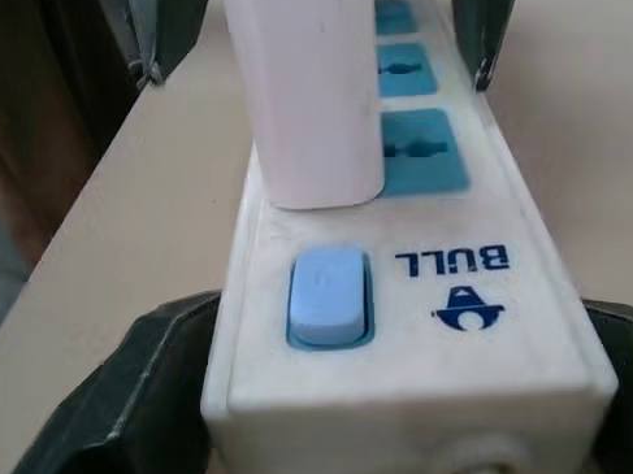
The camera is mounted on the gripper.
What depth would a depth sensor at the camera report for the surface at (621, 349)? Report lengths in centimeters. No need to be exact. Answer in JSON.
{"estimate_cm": 7}
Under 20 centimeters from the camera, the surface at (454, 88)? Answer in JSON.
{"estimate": true}
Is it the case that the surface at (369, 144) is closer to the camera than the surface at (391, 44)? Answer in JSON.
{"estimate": true}
